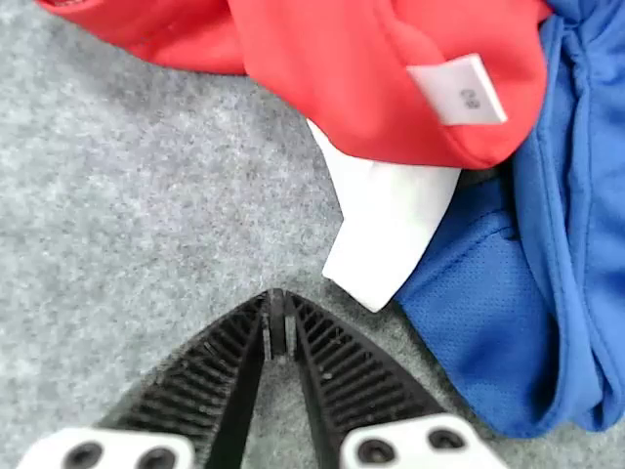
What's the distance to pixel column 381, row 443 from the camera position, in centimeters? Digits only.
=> 7.1
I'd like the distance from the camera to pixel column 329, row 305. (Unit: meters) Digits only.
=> 0.138
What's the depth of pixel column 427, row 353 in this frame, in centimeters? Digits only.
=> 14.1
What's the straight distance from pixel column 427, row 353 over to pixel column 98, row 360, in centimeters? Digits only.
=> 9.8
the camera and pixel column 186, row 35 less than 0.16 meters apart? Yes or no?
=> Yes
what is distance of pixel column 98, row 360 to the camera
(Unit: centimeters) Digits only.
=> 12.5
